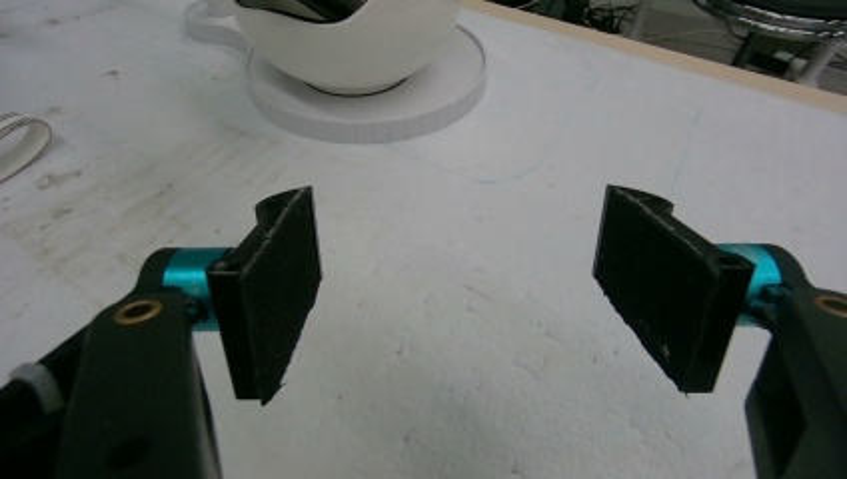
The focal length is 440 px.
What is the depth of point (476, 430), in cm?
15.3
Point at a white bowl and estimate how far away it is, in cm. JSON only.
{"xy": [354, 54], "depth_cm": 22.5}
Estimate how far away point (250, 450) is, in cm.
14.7
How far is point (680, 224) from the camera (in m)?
0.087
